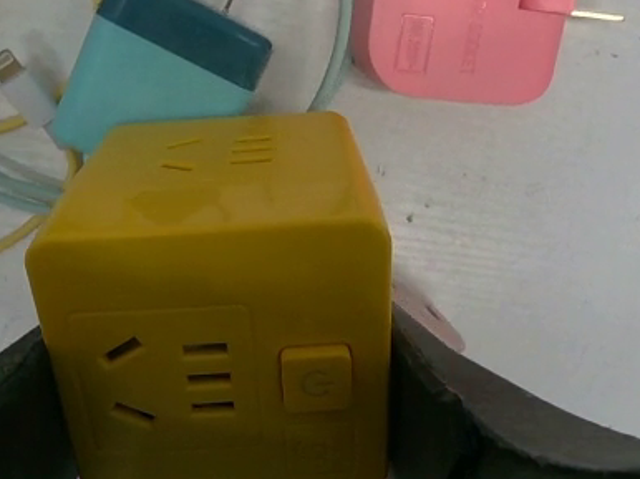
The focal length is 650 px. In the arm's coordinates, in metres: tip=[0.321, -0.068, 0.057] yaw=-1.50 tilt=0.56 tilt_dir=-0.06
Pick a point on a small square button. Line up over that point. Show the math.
Small square button: pixel (315, 382)
Where the gripper would land: (237, 307)
Gap right in the image ~ 0.012 m
Gap up in the image ~ 0.007 m (as if seen from straight overhead; perspective puts the point's pixel below the landing spot)
Image right, in the arm's axes = (cos(yaw), sin(yaw)) = (cos(-1.50), sin(-1.50)) = (0.071, -0.997)
Image up, in the arm's axes = (-sin(yaw), cos(yaw)) = (0.997, 0.071)
Move = gap right * image right + gap up * image up = 0.012 * (0.071, -0.997) + 0.007 * (0.997, 0.071) = (0.008, -0.011) m
Target = tip + move = (0.321, -0.068) + (0.008, -0.011) = (0.329, -0.079) m
Distance to move = sqrt(0.008**2 + (-0.011)**2) = 0.014 m
Already lined up (within 0.02 m)? 0.014 < 0.02, so yes
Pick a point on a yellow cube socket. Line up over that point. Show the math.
Yellow cube socket: pixel (209, 312)
Where the gripper would land: (237, 307)
Gap right in the image ~ -0.006 m
Gap up in the image ~ 0.019 m
Image right, in the arm's axes = (cos(yaw), sin(yaw)) = (cos(-1.50), sin(-1.50)) = (0.071, -0.997)
Image up, in the arm's axes = (-sin(yaw), cos(yaw)) = (0.997, 0.071)
Move = gap right * image right + gap up * image up = -0.006 * (0.071, -0.997) + 0.019 * (0.997, 0.071) = (0.019, 0.007) m
Target = tip + move = (0.321, -0.068) + (0.019, 0.007) = (0.340, -0.061) m
Distance to move = sqrt(0.019**2 + 0.007**2) = 0.02025 m
Already lined up (within 0.02 m)? 0.02025 >= 0.02, so no
